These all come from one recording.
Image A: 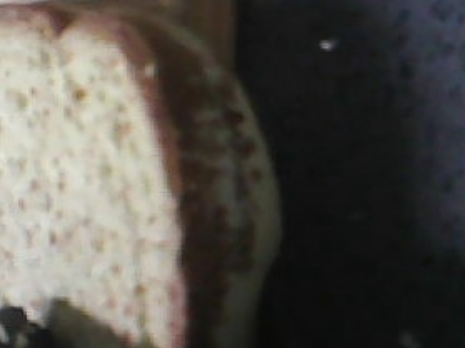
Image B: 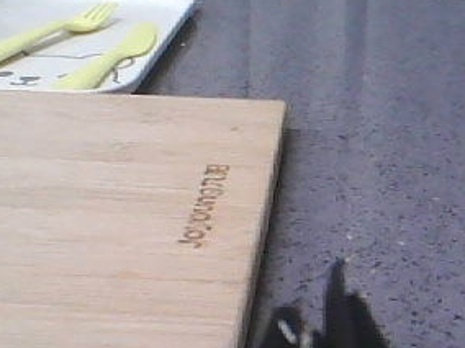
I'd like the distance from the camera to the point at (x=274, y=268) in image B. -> 309 mm, roughly.
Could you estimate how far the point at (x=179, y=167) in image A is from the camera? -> Around 93 mm.
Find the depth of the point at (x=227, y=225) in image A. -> 93 mm.
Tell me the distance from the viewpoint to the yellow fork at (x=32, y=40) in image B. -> Maybe 544 mm.
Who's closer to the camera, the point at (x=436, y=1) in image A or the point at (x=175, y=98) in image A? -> The point at (x=175, y=98) in image A, by the look of it.
